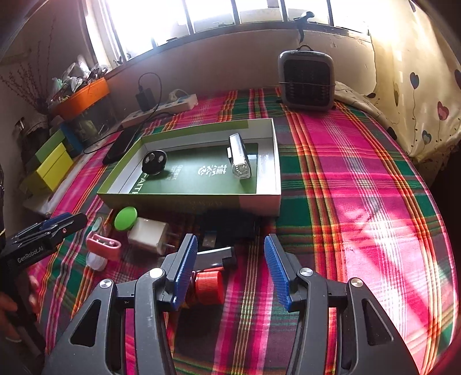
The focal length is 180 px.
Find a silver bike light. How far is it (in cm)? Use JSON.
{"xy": [239, 159], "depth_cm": 20.3}
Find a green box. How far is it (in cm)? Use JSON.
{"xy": [261, 199], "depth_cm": 15.6}
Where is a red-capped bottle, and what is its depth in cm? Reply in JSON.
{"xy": [209, 287], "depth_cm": 11.5}
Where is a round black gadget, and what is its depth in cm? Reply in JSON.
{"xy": [154, 162], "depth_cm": 25.2}
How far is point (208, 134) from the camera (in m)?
0.274
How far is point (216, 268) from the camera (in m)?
0.142
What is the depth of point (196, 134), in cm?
27.7
